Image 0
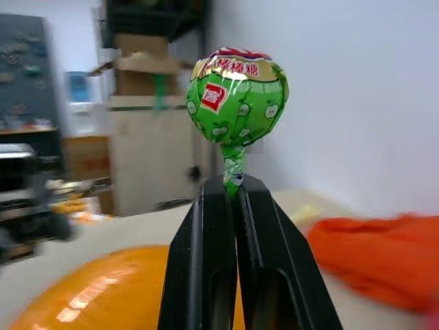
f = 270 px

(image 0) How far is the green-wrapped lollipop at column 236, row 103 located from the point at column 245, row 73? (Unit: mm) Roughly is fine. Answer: 10
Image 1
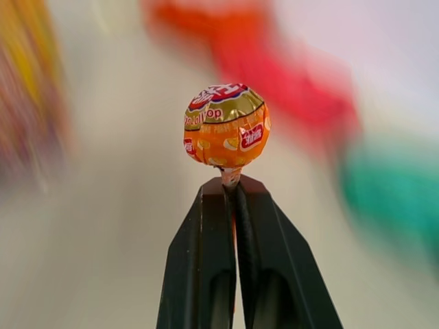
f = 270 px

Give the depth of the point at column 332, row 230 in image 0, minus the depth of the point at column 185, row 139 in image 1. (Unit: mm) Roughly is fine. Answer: 390
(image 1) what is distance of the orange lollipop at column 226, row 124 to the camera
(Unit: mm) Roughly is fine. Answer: 80
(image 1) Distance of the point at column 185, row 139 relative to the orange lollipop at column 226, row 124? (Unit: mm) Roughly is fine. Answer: 15
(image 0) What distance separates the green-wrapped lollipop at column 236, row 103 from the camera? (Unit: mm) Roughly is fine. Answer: 82
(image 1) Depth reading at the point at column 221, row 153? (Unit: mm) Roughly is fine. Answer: 81
